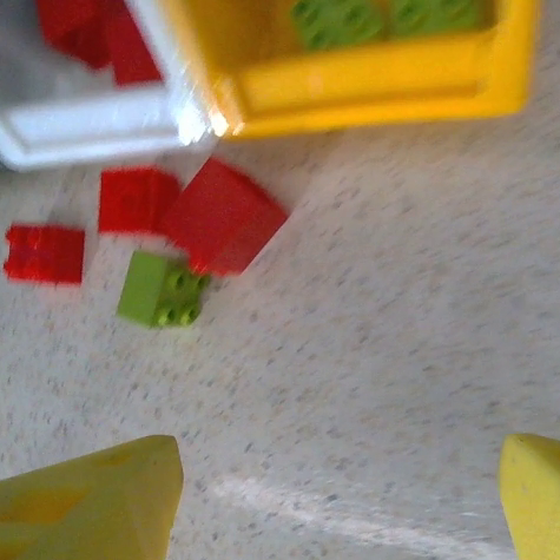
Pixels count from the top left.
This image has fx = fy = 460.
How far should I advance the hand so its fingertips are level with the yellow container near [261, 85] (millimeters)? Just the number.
121

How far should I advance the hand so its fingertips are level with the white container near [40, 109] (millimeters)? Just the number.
151

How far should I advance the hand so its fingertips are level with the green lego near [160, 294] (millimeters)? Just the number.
109

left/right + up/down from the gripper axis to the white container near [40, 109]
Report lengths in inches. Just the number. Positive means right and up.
-5.2, 2.1

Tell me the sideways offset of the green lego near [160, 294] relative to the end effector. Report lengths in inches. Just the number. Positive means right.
-3.0

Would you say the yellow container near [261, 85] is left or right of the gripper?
left

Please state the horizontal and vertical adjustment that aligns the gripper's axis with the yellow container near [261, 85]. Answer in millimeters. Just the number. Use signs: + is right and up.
-29, 64

